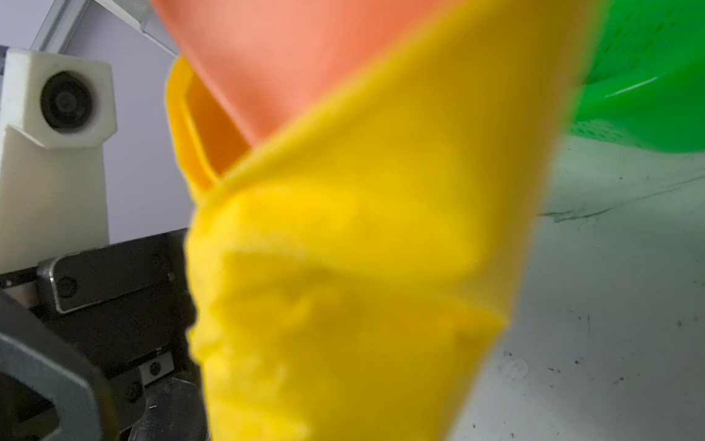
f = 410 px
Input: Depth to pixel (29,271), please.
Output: 5.5 inches
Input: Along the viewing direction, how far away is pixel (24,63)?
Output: 4.8 inches
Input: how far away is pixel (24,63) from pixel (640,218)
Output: 12.0 inches
